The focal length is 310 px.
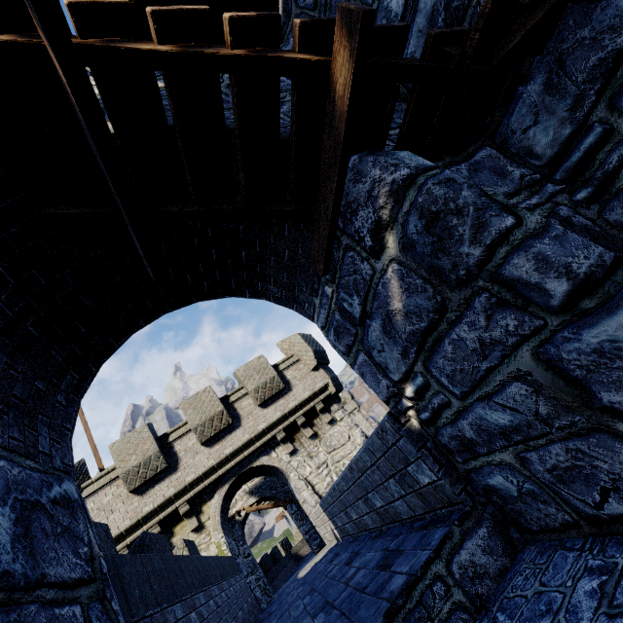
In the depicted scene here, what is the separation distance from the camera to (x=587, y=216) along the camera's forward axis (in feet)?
7.61

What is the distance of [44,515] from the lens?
205 centimetres

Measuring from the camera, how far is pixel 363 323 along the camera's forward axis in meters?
3.09

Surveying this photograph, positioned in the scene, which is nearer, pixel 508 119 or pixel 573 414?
pixel 573 414

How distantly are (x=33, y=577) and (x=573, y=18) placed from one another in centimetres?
485

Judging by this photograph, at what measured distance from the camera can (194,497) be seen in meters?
11.0

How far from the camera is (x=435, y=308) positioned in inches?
88.9

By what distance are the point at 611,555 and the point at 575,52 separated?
11.0ft

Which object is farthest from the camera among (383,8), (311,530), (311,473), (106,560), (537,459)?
(311,530)

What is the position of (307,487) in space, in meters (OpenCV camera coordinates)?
(-0.16, 6.44, 11.42)

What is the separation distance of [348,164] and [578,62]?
6.07ft

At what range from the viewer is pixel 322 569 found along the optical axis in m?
6.71

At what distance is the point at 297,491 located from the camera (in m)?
11.9

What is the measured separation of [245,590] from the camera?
8633 millimetres

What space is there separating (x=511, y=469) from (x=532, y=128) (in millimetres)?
2770

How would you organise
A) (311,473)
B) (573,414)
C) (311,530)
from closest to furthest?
(573,414) < (311,473) < (311,530)

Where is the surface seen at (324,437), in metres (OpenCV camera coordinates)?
(0.54, 5.16, 12.75)

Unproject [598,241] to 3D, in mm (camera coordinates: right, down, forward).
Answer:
(1975, -480, 2146)

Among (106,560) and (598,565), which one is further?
(106,560)

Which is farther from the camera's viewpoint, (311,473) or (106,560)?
(311,473)

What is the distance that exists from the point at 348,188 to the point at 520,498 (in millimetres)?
2794

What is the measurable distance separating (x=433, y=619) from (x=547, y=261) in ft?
8.67

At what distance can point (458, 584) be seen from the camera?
2.44 meters
